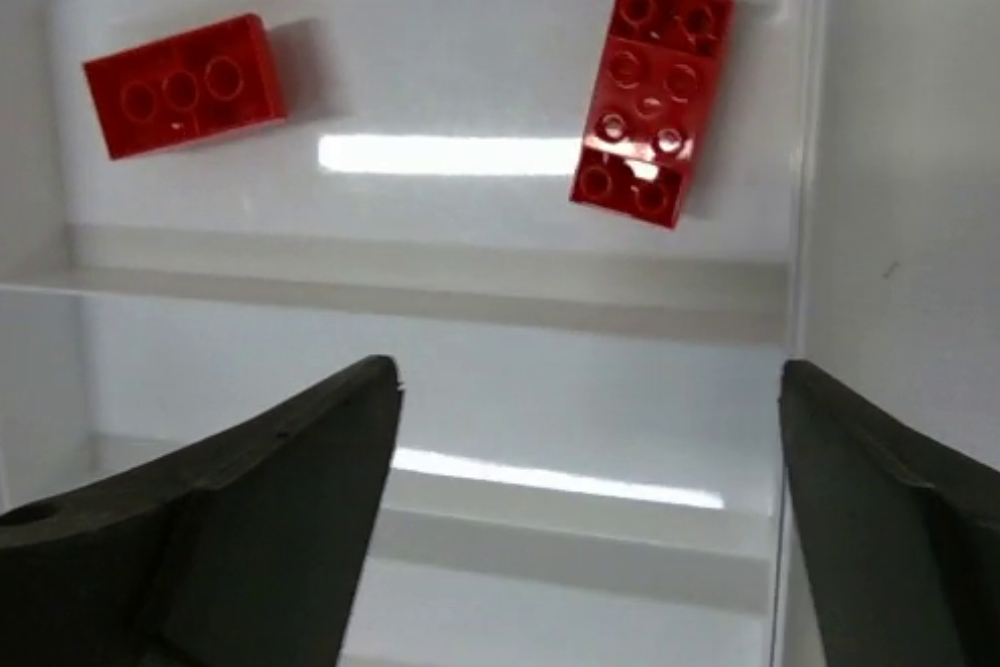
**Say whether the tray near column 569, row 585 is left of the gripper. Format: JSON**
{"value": true}

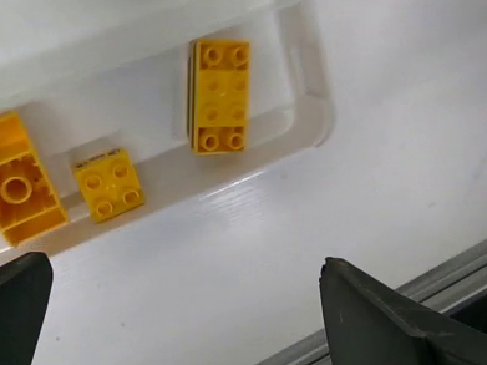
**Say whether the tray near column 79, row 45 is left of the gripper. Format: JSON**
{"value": true}

